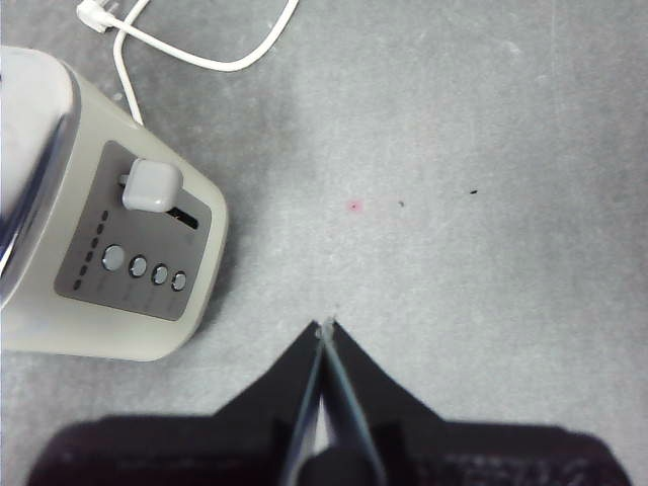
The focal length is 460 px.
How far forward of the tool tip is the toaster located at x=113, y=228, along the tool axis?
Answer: roughly 11.4 cm
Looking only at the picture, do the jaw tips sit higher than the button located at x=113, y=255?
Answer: no
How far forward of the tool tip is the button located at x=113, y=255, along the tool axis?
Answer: roughly 11.1 cm
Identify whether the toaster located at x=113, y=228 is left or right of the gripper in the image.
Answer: left
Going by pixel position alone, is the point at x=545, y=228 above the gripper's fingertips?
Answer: yes
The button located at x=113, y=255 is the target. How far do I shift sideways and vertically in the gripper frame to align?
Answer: left 11.6 cm and down 2.3 cm
